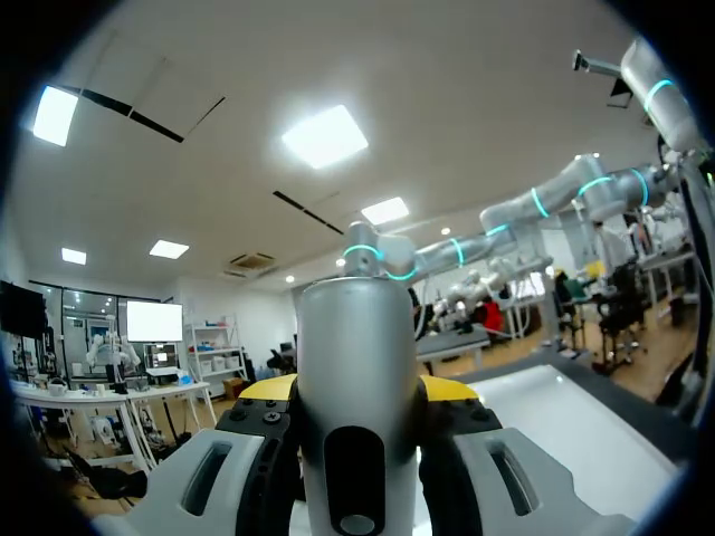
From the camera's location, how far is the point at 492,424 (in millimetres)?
57

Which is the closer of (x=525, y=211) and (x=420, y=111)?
(x=525, y=211)

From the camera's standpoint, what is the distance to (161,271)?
3435 mm

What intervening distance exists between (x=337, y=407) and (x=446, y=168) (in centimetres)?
308.0

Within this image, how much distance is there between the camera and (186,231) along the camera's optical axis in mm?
2556

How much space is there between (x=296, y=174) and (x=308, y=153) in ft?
1.440

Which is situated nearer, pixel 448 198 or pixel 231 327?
pixel 448 198

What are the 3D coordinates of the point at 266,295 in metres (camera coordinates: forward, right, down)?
(5.666, -2.453, 0.486)

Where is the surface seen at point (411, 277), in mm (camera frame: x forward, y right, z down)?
(696, 145, 4)

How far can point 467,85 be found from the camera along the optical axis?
4.482 ft

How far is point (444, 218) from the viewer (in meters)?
3.955

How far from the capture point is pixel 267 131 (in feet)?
5.211

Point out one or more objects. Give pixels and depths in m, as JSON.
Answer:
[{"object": "probe", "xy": [355, 380], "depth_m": 0.076}]

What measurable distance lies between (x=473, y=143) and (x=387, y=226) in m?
2.113

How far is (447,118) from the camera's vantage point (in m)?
1.789

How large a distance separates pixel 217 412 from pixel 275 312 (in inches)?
128.97

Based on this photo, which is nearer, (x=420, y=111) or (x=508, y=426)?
(x=508, y=426)

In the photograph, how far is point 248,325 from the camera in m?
4.976
